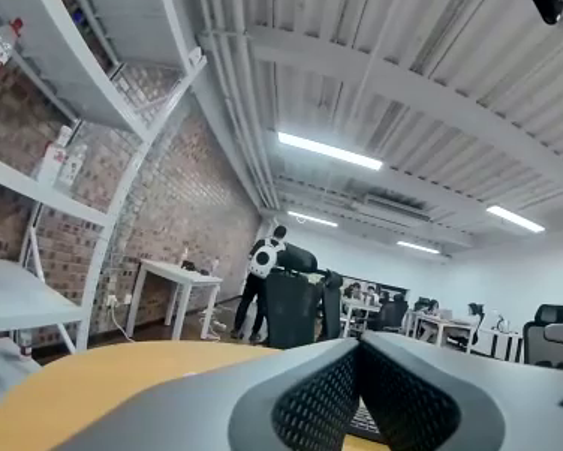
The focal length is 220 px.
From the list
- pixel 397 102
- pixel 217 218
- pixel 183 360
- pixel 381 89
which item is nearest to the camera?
pixel 183 360

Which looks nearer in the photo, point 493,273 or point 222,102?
point 222,102

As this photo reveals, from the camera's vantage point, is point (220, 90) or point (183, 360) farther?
point (220, 90)

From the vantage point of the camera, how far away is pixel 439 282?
12.450 feet

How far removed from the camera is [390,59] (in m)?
1.434

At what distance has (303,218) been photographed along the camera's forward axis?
4.415 metres

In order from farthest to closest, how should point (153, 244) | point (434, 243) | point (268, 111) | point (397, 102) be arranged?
1. point (434, 243)
2. point (268, 111)
3. point (153, 244)
4. point (397, 102)

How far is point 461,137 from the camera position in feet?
5.772

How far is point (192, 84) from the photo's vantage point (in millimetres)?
1824

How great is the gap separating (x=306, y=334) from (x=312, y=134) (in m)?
2.395

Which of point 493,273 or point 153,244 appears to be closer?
point 153,244

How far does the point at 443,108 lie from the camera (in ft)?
4.551

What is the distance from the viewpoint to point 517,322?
2121 mm

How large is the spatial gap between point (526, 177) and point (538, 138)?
77.3 centimetres

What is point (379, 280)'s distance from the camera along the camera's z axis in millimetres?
4049

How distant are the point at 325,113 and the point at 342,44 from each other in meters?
0.880

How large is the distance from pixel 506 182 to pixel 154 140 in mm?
3872

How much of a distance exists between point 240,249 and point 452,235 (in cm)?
431.0

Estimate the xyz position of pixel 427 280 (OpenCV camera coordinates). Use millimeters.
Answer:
(2899, 1167, 3849)

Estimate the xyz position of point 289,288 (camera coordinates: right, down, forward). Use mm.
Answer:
(39, 372, 1339)

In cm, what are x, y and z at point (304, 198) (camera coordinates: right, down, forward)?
(41.9, -50.5, 423.8)

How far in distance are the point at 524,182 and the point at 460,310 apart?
9.544ft

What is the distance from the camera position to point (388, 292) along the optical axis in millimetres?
3949
